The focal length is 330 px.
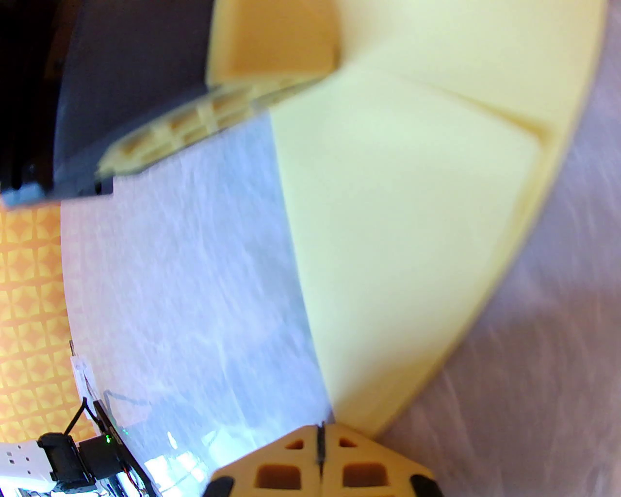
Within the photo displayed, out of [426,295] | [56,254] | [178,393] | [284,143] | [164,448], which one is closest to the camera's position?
[426,295]

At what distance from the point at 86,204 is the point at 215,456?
0.272 m

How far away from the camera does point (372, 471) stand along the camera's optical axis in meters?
0.068

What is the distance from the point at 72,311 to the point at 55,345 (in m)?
0.192

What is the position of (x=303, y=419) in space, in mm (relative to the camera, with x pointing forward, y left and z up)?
(96, 3, -49)

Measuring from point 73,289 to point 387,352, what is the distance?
0.454 m

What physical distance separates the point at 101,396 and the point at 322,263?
0.411 meters

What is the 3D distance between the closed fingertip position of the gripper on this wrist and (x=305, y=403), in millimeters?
9

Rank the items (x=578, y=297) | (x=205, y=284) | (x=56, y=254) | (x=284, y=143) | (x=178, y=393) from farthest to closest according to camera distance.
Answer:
1. (x=56, y=254)
2. (x=178, y=393)
3. (x=205, y=284)
4. (x=284, y=143)
5. (x=578, y=297)

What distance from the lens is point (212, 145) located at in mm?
112

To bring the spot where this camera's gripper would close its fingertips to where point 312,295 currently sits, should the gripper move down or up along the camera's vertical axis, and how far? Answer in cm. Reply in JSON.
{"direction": "up", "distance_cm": 4.1}

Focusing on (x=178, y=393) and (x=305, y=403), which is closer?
(x=305, y=403)

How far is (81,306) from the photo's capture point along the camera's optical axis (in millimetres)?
320

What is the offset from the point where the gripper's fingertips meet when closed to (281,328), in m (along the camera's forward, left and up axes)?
(0.008, 0.012, 0.030)

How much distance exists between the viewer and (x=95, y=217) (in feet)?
0.770

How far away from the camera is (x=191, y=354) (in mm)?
137

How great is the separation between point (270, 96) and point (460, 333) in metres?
0.072

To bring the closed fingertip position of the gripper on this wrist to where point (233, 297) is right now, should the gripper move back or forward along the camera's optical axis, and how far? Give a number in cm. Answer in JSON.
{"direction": "forward", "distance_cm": 2.2}

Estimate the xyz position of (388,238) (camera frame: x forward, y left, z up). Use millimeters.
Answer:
(73, -17, 6)

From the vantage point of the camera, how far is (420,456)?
0.072 metres

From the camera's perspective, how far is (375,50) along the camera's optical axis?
0.222 ft

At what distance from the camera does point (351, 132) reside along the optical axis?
7.5 centimetres

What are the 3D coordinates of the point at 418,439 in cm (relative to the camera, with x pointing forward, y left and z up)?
(7.3, -2.7, -4.5)

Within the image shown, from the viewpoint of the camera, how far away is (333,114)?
3.07 inches

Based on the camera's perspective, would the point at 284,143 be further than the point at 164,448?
No

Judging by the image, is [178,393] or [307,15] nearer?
[307,15]

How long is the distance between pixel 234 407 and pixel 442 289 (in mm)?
97
